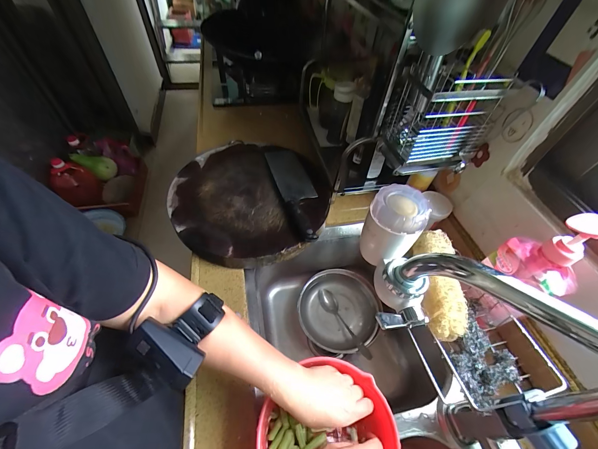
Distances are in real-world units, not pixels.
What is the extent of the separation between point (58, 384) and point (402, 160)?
19.47 inches

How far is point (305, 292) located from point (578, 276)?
492 millimetres

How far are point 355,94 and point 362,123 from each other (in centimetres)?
7.0

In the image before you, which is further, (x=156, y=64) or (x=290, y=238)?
(x=156, y=64)

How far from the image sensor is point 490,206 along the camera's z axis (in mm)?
490

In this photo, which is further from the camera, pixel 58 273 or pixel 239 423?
pixel 239 423

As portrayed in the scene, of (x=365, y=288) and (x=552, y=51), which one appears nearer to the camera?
(x=552, y=51)

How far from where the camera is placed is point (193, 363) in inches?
9.92

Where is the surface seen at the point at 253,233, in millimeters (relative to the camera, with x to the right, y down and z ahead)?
(-91, 17, 532)

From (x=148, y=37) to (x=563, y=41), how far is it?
2.32m

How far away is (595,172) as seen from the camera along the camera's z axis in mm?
386

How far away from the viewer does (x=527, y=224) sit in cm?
43.1

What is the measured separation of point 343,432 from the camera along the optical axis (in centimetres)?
36.6

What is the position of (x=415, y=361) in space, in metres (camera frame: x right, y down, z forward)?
(0.248, 0.291, 0.562)

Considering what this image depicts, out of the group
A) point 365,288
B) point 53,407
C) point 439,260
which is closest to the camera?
point 53,407

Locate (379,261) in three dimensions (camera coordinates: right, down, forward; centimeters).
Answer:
(10.0, 4.5, 32.8)

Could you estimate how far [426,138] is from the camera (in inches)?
17.33

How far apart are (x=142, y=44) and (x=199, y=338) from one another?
2.19m

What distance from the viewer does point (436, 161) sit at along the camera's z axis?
0.47m

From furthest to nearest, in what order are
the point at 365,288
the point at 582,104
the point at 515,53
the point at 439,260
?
the point at 365,288, the point at 515,53, the point at 582,104, the point at 439,260

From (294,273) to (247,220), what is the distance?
9.15 inches

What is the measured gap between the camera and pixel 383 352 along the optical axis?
735 mm

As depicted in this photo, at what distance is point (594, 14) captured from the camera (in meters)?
0.32
